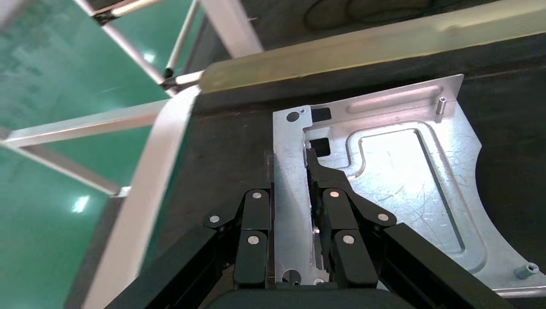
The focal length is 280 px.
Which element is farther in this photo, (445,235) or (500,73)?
(500,73)

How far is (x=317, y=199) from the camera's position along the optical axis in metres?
0.129

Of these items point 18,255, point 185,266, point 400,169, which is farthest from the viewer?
point 18,255

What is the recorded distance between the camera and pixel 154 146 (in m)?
0.299

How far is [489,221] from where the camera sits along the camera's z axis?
143 mm

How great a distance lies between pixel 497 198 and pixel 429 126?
5.8cm

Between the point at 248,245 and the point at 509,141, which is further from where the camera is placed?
the point at 509,141

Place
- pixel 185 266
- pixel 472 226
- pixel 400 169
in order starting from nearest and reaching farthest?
pixel 185 266 < pixel 472 226 < pixel 400 169

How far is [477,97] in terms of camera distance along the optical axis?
17.9 centimetres

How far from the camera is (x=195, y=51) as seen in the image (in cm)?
112.8

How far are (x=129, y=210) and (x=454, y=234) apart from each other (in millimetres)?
258

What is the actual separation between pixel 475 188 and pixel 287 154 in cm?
10.6

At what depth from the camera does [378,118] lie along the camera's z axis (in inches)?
7.73

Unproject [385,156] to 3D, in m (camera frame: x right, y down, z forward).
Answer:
(0.073, -0.001, 0.182)

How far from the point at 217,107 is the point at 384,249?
0.660 feet

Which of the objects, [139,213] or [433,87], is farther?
[139,213]

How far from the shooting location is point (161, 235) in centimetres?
21.8

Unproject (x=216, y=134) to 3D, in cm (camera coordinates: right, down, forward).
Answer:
(-5.1, -2.0, 24.9)

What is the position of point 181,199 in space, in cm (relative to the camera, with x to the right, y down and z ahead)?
(-7.5, 3.4, 22.8)

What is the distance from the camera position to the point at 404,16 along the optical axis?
79.0cm

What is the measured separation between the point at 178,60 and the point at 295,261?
110.5cm

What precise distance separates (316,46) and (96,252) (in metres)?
0.747

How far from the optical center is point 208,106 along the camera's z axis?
26.6cm
